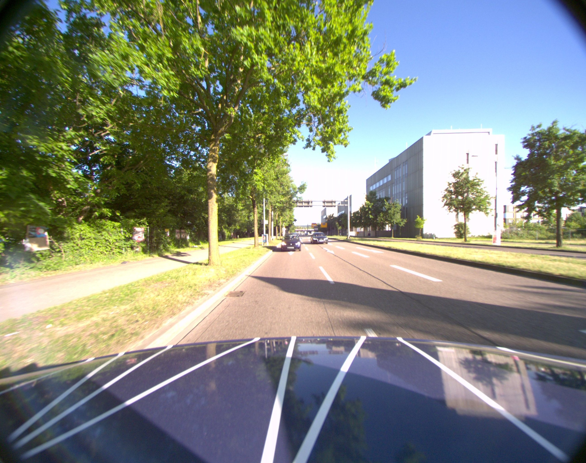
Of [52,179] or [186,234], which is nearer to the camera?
[52,179]

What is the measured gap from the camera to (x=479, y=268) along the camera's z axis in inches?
314

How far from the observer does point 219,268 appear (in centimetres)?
853

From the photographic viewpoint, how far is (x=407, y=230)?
54.4 metres

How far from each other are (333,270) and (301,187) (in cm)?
2201

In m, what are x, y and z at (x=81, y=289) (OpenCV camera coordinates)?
(-6.05, 1.57, 5.85)

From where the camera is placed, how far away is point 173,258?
40.8 ft

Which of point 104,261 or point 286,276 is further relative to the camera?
point 104,261

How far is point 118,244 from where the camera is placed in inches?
398

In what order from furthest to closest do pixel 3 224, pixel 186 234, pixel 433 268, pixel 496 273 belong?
pixel 186 234 > pixel 433 268 > pixel 496 273 > pixel 3 224

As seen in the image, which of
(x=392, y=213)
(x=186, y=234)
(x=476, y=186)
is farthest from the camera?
(x=392, y=213)

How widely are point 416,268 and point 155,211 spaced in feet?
49.9

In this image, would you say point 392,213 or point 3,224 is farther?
point 392,213

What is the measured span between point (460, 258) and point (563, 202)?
15370mm

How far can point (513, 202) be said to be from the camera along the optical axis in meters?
21.5

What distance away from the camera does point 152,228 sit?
45.0 feet

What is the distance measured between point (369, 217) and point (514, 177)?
36.6m

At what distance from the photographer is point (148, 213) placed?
44.7ft

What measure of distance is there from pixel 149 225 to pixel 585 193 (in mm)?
31674

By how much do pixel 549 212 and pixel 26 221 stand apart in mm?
35565

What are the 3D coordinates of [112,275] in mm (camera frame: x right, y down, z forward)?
(-6676, 1544, 7556)

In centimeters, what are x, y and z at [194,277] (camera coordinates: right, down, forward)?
(-338, 149, 700)

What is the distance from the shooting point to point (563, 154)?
16646mm
